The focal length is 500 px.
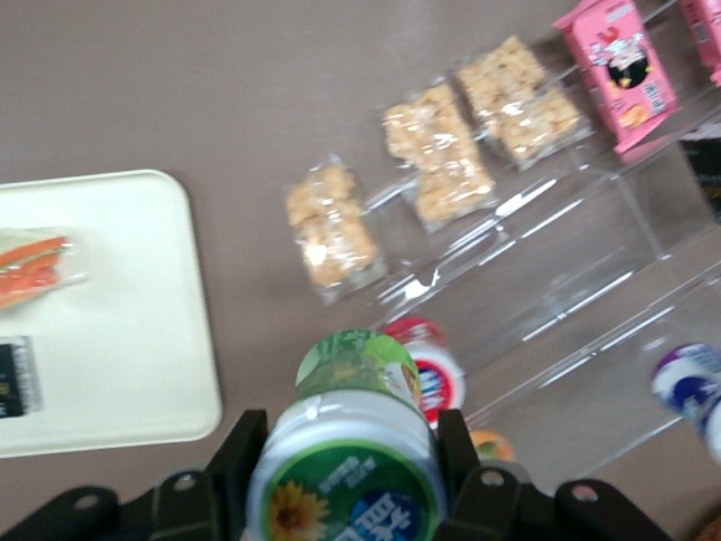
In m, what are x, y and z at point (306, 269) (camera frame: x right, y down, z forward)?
(-0.050, -0.002, 0.478)

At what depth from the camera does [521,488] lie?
0.352 ft

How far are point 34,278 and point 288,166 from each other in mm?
251

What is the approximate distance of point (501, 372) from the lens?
0.486 meters

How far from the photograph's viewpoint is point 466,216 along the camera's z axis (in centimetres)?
45.9

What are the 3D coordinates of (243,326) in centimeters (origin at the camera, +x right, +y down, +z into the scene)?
(-11.3, 5.4, 49.3)

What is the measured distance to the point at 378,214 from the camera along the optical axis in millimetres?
463

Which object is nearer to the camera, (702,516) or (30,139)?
(30,139)

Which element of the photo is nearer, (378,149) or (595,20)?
(595,20)

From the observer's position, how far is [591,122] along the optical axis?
433 millimetres

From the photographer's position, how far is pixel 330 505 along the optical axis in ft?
0.426

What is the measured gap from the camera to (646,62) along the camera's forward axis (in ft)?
1.197

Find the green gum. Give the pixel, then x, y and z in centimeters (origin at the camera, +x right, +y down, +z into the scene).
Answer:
(350,470), at (-0.2, 5.1, 12.8)

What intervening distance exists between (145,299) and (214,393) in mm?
113

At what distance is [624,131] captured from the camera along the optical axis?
38.1 cm

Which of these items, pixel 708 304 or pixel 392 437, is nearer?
pixel 392 437

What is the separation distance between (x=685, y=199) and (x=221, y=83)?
17.31 inches

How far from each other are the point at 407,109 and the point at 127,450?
0.436 m
